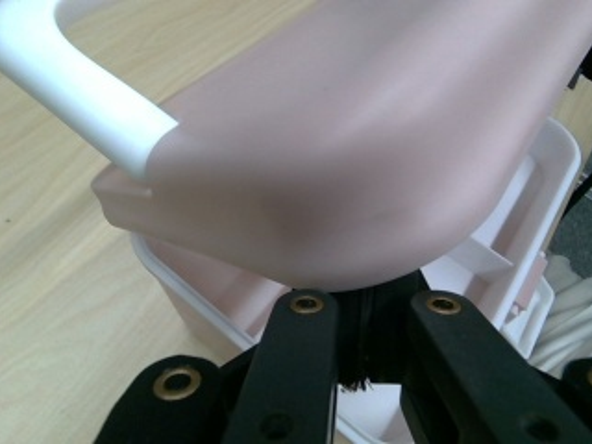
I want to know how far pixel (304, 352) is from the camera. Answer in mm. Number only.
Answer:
62
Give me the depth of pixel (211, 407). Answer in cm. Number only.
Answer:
5.6
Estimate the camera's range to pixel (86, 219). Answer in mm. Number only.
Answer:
319
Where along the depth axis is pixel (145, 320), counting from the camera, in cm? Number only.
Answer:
28.6
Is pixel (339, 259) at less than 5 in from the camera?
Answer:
yes
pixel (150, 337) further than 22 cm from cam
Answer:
yes
